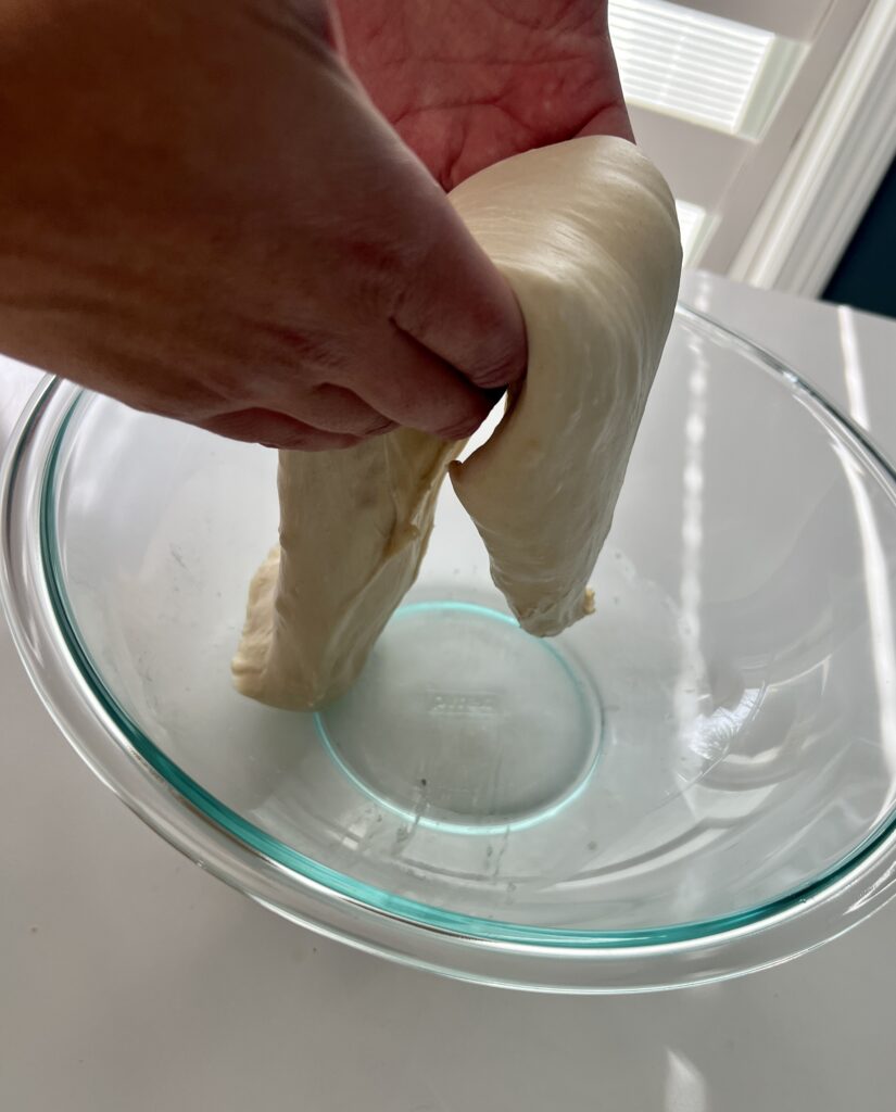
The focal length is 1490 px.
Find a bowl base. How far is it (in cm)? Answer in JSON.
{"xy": [465, 722], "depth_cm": 57.5}
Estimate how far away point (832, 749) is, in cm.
51.6
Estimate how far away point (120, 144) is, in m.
0.334
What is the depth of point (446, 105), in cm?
59.0
